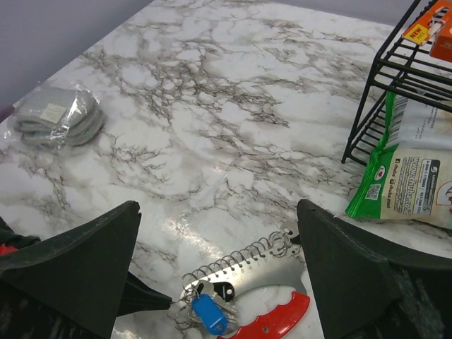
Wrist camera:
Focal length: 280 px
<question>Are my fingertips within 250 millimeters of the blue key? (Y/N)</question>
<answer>Y.</answer>
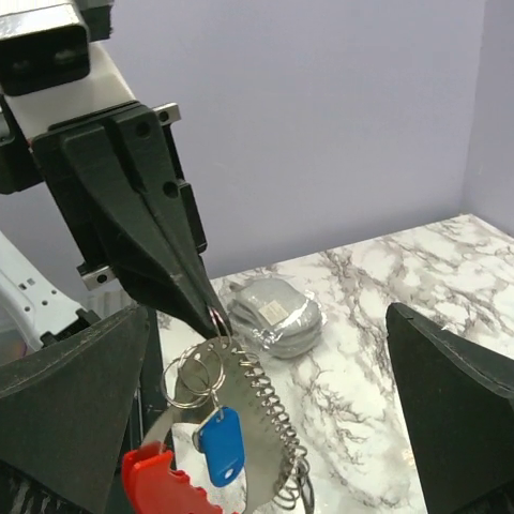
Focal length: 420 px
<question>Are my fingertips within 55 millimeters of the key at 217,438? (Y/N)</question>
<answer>N.</answer>
